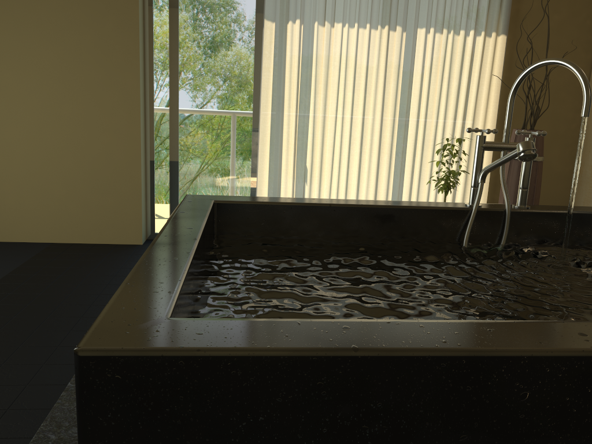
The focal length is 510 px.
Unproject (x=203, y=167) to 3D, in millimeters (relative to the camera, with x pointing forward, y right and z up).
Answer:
(3881, -698, 355)

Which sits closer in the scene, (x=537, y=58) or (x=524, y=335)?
(x=524, y=335)

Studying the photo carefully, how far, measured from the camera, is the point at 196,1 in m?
3.64

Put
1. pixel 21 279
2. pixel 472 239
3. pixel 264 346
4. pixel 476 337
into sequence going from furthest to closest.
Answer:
pixel 21 279
pixel 472 239
pixel 476 337
pixel 264 346

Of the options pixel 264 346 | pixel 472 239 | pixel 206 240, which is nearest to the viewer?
pixel 264 346

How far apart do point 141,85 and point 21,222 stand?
51.6 inches

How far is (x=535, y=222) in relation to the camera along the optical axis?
1645 mm

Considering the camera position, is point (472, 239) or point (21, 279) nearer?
point (472, 239)

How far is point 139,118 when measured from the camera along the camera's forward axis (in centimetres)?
360

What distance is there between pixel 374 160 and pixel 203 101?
134 centimetres

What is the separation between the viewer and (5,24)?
3406mm

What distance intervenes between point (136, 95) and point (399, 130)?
1.89 meters

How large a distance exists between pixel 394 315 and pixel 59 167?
10.6ft

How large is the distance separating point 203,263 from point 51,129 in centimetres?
289

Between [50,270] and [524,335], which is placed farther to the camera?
[50,270]

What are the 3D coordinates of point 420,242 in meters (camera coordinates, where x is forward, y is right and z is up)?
(1.62, 0.39, -0.09)

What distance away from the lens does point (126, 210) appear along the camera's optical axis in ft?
12.2

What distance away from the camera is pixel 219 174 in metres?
3.90

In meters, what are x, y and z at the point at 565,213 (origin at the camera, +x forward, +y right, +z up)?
(1.65, 0.87, 0.00)

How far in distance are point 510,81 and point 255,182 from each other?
2.04m

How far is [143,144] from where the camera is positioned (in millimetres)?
3733

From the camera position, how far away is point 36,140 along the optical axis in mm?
3571

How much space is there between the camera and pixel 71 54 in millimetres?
3480
